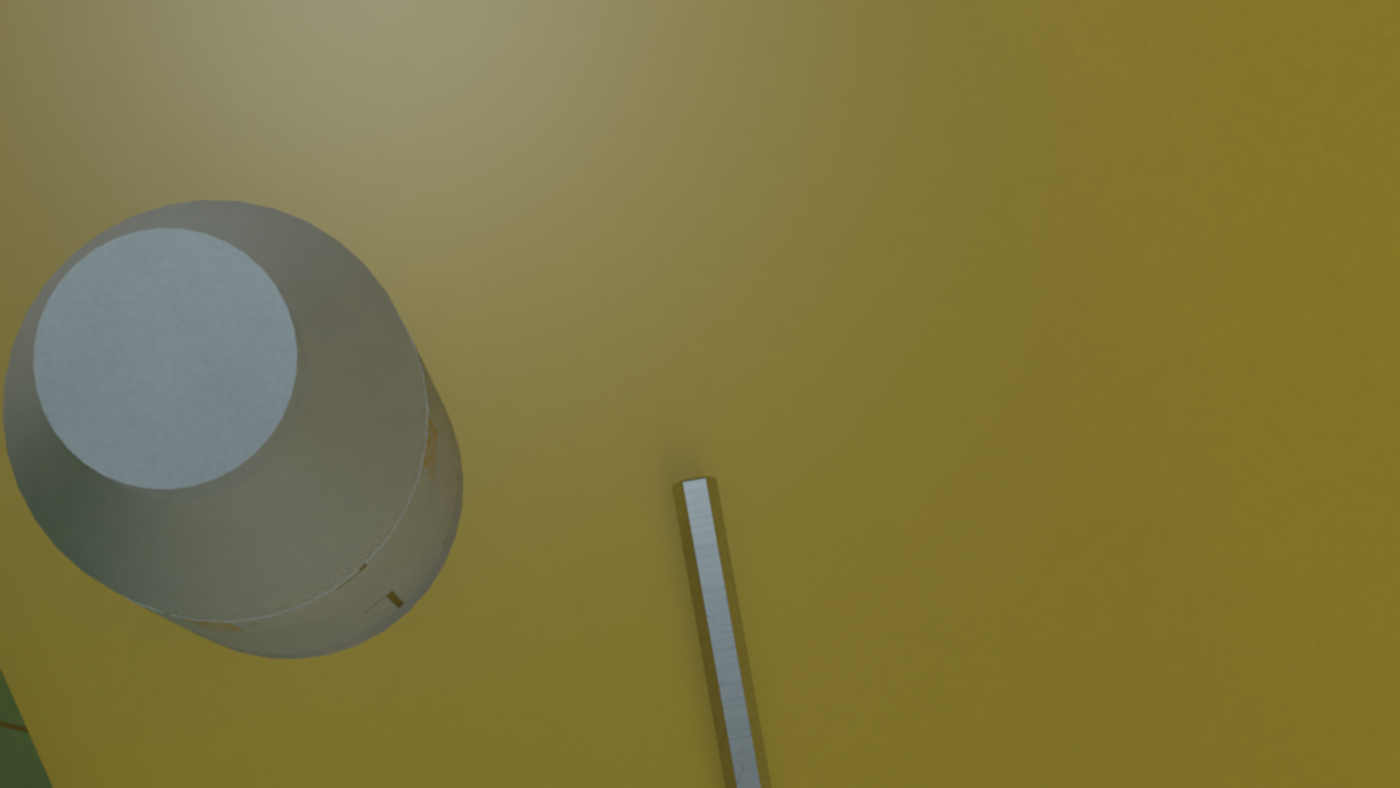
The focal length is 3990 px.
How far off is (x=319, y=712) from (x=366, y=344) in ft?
0.404

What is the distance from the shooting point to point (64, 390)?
17.84 inches

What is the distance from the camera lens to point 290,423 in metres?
0.462

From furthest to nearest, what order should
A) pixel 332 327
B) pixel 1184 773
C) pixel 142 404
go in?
1. pixel 1184 773
2. pixel 332 327
3. pixel 142 404

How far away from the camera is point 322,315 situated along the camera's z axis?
0.482m

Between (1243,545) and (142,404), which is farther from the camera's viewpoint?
(1243,545)

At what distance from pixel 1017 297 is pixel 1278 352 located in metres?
0.040

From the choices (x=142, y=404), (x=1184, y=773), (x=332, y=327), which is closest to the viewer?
(x=142, y=404)

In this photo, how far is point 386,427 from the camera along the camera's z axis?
491 mm

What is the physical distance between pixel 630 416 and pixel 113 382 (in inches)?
6.34

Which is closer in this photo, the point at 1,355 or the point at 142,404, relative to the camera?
the point at 142,404

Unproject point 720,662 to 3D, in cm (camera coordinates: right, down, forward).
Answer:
(0.3, 4.0, 59.4)

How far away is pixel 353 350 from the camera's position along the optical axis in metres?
0.485

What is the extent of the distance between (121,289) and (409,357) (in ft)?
0.176

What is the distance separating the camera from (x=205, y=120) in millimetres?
609

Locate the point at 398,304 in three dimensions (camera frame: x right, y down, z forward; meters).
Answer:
(-0.046, -0.014, 0.606)

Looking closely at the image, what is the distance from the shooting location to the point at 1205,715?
0.599 m

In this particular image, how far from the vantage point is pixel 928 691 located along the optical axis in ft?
1.967

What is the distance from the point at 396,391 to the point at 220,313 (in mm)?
44

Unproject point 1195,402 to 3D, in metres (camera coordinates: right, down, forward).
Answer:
(0.075, 0.001, 0.605)

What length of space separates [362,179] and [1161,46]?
0.124 m

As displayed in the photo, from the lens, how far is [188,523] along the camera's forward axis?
47.6 cm
